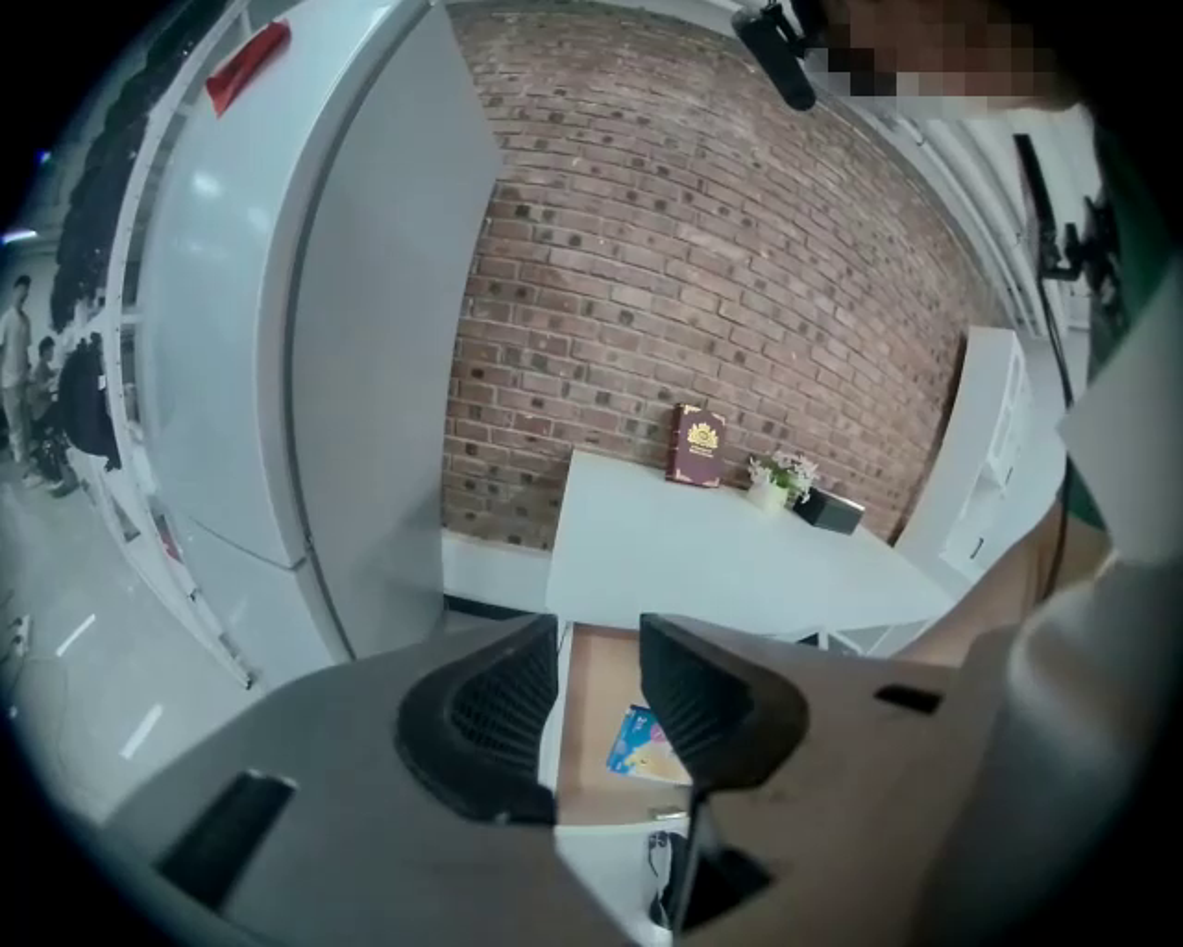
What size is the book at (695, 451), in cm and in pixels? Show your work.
True size ≈ 21.3 cm
Opposite edges: (692, 483), (701, 409)
Size in the image = sqrt((701 - 692)^2 + (483 - 409)^2) = 75 px
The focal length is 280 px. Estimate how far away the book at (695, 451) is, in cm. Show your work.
Depth = focal length * true size / size in the image = 280 * 21.3 / 75 = 79.5 cm
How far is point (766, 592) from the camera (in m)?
0.39
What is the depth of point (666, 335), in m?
0.72
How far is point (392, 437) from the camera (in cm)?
47.1
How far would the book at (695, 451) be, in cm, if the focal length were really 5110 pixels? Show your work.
Depth = focal length * true size / size in the image = 5110 * 21.3 / 75 = 1451.2 cm
